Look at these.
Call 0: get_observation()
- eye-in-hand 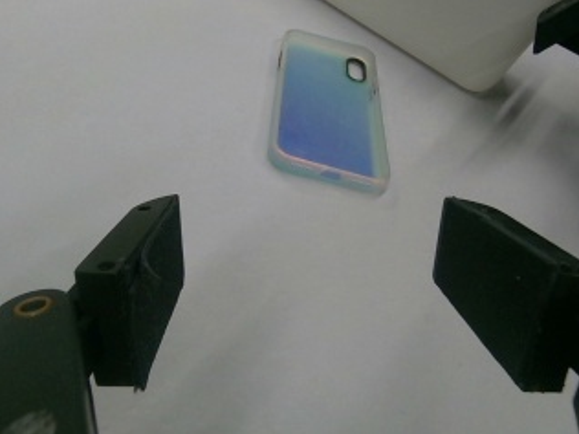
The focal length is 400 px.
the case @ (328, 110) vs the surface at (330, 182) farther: The case @ (328, 110).
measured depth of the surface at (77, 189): 18 cm.
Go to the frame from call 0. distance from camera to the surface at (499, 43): 30 cm.
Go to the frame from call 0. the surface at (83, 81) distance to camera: 23 cm.
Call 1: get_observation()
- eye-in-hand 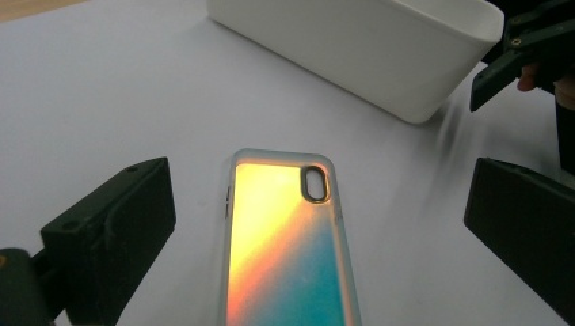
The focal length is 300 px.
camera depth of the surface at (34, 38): 25 cm.
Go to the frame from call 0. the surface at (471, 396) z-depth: 18 cm.
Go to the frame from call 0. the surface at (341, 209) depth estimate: 23 cm.
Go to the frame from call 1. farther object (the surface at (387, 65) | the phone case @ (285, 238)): The surface at (387, 65).
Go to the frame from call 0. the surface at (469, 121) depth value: 32 cm.
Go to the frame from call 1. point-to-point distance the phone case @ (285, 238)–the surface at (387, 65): 17 cm.
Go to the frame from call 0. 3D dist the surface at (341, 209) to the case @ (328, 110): 8 cm.
